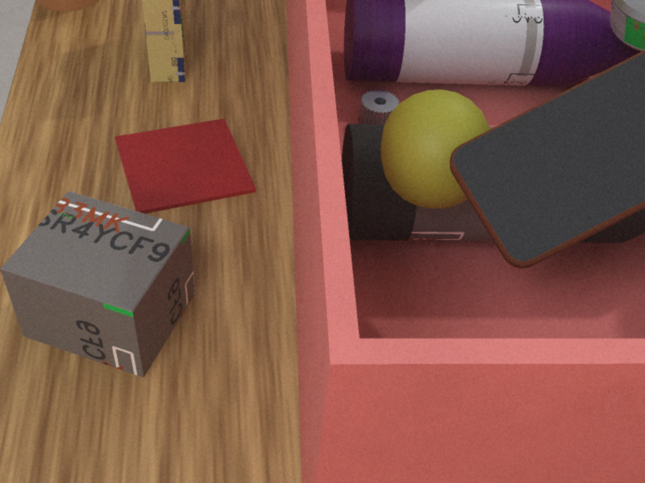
- camera range to the box at <101, 282>: 415 mm.
- camera range to the tile at <183, 166>: 570 mm.
- camera range to the gear at <376, 107>: 603 mm.
- camera range to the point at <451, 225>: 494 mm.
- camera range to the point at <279, 67>: 673 mm.
- camera range to the point at <457, 348>: 264 mm.
- sensor-to-point at <446, 328> distance: 482 mm.
